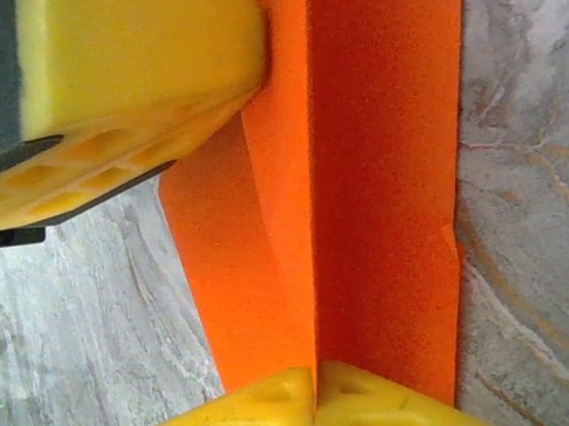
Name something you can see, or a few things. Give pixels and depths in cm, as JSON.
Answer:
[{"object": "paper", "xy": [381, 133], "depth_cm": 9.0}]

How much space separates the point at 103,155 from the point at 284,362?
0.178 feet

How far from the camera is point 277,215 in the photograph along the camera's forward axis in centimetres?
11.0

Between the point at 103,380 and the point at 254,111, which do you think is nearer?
the point at 254,111

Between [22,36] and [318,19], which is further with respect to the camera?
[318,19]

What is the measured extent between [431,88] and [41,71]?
0.189 feet

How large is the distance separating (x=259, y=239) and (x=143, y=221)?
7.5 cm

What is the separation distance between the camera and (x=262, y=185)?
4.45 inches

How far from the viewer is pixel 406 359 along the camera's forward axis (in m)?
0.087

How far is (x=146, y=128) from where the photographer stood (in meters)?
0.087

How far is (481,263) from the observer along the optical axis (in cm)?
7.9

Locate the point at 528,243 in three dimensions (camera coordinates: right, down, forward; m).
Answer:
(0.034, 0.004, 0.074)

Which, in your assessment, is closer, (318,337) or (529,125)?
(529,125)

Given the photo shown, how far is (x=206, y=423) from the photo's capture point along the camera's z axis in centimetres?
7.3

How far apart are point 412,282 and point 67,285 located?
0.199 m

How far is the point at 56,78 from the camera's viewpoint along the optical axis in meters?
0.073

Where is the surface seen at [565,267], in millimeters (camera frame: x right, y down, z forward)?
(37, 7, 69)

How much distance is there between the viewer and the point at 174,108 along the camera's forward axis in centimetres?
8.5
